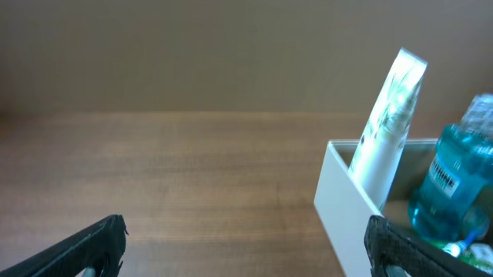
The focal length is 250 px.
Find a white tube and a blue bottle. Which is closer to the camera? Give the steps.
White tube: at (379, 150), depth ≈ 22.8 cm
Blue bottle: at (459, 175), depth ≈ 25.1 cm
Compare the depths: 22.8 < 25.1
Answer: white tube
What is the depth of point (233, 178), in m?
0.396
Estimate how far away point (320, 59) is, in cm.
57.4
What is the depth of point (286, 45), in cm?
55.2
